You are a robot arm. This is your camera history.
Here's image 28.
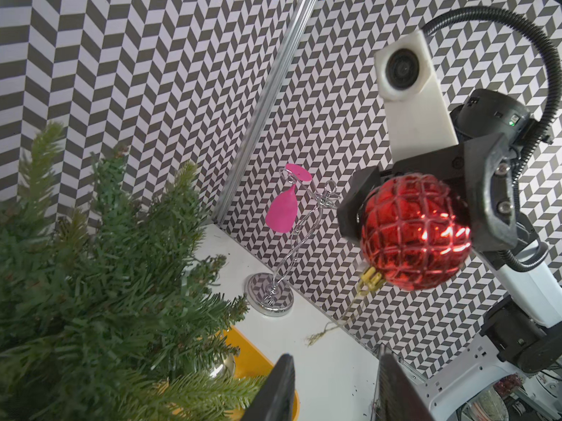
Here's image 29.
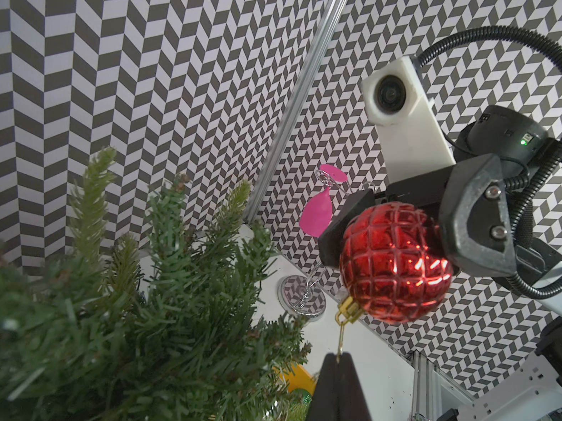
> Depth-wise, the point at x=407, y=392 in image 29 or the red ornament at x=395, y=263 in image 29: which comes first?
the red ornament at x=395, y=263 in image 29
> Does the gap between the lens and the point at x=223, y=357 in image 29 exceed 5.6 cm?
yes
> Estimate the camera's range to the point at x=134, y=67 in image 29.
about 41 cm
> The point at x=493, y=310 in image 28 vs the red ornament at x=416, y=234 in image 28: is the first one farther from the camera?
yes
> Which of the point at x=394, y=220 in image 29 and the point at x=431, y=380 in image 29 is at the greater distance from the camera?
the point at x=431, y=380 in image 29
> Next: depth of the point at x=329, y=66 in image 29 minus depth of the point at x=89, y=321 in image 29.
about 56 cm
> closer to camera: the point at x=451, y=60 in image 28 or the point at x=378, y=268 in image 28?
the point at x=378, y=268 in image 28
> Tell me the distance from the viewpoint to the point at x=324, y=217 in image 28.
about 74 cm
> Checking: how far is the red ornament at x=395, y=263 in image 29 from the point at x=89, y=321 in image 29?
about 13 cm
